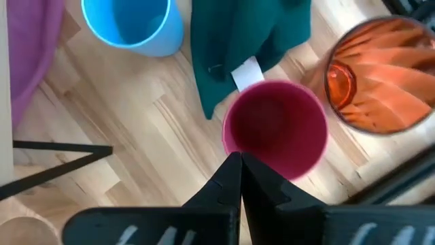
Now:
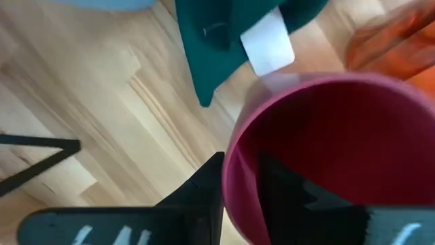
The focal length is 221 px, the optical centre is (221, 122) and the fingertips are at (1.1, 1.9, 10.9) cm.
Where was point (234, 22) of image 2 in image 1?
[228, 63]
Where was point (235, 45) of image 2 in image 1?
[228, 78]
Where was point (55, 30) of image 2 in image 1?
[108, 69]
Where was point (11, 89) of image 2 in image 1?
[66, 108]
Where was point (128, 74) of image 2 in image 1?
[154, 98]
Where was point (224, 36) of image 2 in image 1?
[221, 73]
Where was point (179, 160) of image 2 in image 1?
[187, 162]
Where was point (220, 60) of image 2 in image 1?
[219, 87]
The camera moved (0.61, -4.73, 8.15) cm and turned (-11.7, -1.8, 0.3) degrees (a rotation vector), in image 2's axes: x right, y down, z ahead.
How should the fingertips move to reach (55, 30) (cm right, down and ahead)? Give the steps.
Match in image 1: (108, 69)
Lens distortion: small
With the camera's turn undone = (108, 69) rotated by (11.7, 1.8, -0.3) degrees = (108, 20)
Parallax in x = 108 - 55 = 53 px
Pixels from centre = 108 - 221 = -113 px
Depth = (focal length · move right - pixels from centre · move ahead) / parallax = (221 · 0.61 - (-113) · 8.15) / 53 = (134.81 - (-920.95)) / 53 = 1055.76 / 53 = 19.9 cm
Right of the camera ≈ -15.1 cm
Down from the camera ≈ -8.4 cm
From the fingertips = (right, down, depth) - fingertips = (-15.1, -8.4, 19.9) - (1.1, 1.9, 10.9) = (-16.2, -10.3, 9.0) cm
If I closed now, would that point be between the fingertips? no
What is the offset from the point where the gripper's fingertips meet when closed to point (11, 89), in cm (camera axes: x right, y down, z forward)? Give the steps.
Match in image 1: (66, 108)
Lens distortion: small
With the camera's turn undone = (66, 108) rotated by (11.7, 1.8, -0.3) degrees = (71, 63)
Parallax in x = 71 - 11 = 60 px
Pixels from centre = 71 - 221 = -150 px
Depth = (focal length · move right - pixels from centre · move ahead) / parallax = (221 · 0.61 - (-150) · 8.15) / 60 = (134.81 - (-1222.5)) / 60 = 1357.31 / 60 = 22.6 cm
Right of the camera ≈ -21.8 cm
Down from the camera ≈ -3.4 cm
From the fingertips = (right, down, depth) - fingertips = (-21.8, -3.4, 22.6) - (1.1, 1.9, 10.9) = (-22.9, -5.3, 11.7) cm
If I closed now, would that point be between the fingertips? no
